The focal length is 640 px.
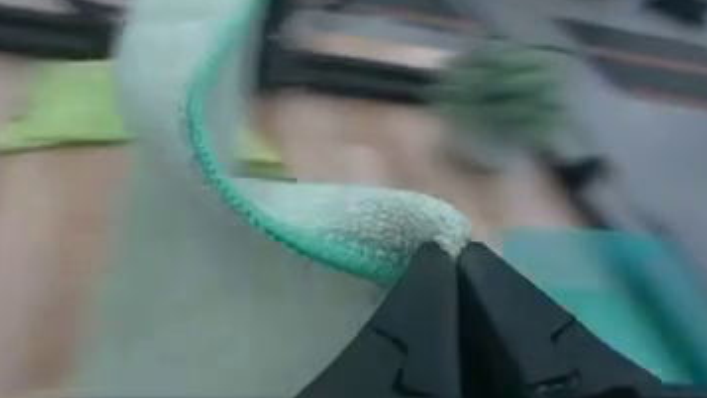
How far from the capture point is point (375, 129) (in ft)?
2.47

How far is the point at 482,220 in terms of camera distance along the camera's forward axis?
2.208 feet

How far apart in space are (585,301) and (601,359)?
1.927 ft

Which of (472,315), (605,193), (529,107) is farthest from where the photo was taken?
(605,193)

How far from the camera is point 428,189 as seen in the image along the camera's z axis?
69.0 centimetres

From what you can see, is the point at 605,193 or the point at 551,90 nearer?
the point at 551,90

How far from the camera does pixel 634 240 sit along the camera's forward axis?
635 millimetres

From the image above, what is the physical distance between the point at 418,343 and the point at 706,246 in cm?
273.9

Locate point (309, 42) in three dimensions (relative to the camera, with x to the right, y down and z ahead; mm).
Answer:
(-58, -210, 851)

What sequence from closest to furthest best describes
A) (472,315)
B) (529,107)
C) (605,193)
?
(472,315) < (529,107) < (605,193)

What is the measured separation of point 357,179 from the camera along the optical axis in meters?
0.67

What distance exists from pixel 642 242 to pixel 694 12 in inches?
170.32

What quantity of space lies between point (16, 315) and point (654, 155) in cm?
294.6

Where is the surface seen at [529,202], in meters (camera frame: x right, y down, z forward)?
(0.201, 0.004, 0.725)

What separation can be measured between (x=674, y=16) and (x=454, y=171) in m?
4.24

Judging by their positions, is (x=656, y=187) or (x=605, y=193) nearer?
(x=605, y=193)

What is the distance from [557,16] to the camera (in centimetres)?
368.9

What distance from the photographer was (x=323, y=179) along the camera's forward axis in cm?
65.0

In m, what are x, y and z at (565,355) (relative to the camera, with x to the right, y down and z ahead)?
(0.022, 0.016, 0.068)

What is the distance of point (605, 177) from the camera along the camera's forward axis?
2.709 feet

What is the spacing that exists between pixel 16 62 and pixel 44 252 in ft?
0.90

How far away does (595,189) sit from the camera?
2.576 ft
